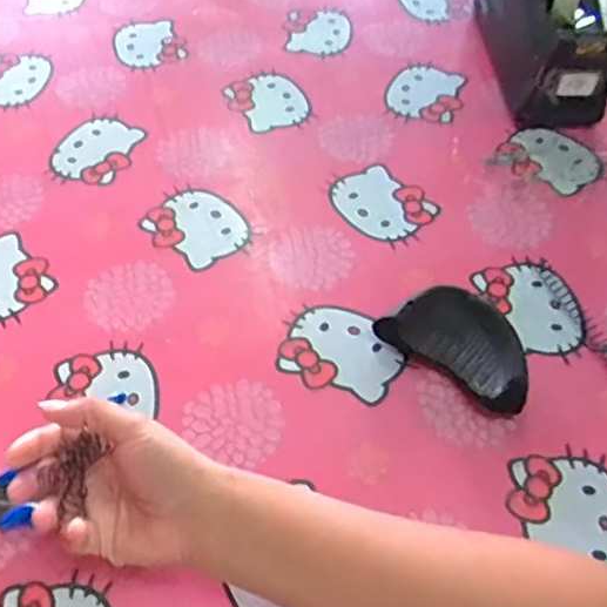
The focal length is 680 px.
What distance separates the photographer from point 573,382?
497 millimetres

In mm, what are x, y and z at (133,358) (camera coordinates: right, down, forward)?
(-122, 40, 482)

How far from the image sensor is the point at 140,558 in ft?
1.212

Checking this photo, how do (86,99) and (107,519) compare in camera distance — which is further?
(86,99)

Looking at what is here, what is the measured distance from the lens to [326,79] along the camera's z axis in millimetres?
661

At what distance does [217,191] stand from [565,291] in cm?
28.5

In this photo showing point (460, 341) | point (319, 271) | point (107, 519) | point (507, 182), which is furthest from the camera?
point (507, 182)

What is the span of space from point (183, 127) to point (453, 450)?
1.192 feet

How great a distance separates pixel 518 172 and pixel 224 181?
0.843 ft

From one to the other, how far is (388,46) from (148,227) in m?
0.328

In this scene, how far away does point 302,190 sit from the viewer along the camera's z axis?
0.581 meters

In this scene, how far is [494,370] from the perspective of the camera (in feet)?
1.572

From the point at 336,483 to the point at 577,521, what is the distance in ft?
0.482

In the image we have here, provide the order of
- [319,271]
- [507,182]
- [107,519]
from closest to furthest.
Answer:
[107,519] < [319,271] < [507,182]

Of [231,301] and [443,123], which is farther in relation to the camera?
[443,123]

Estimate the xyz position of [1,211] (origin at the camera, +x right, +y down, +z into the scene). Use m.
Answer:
(-0.254, -0.077, 0.545)

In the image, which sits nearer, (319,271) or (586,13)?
(319,271)

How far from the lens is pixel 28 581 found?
0.400 meters

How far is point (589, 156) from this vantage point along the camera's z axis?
2.029 ft

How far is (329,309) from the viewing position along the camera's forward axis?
514mm

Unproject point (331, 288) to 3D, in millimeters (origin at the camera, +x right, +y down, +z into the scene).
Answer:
(21, -12, 527)

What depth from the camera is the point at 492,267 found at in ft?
1.799

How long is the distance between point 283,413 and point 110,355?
0.131 meters
